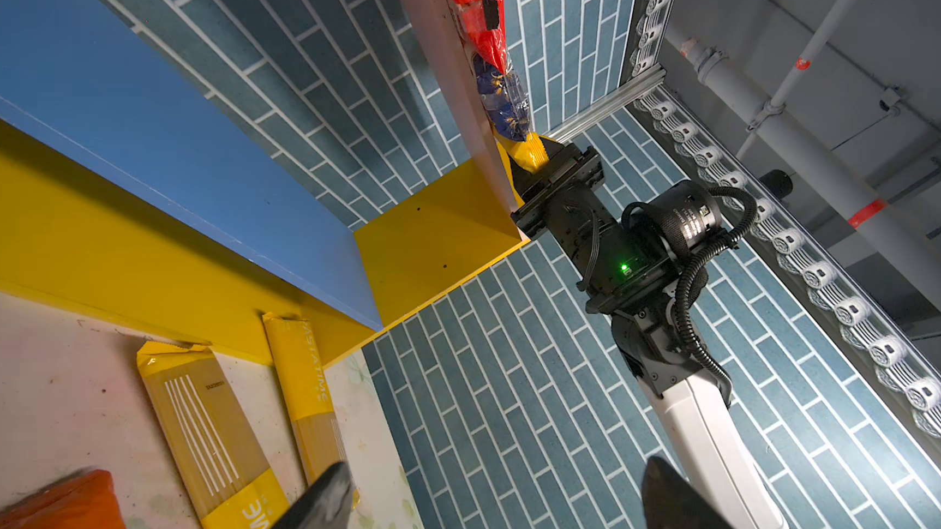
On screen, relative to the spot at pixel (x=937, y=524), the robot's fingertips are higher.
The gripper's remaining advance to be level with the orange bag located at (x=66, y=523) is 7.9 centimeters.
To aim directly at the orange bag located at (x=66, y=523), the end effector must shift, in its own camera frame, down.
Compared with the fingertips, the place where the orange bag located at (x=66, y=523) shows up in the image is lower.
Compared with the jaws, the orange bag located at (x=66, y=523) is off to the left.
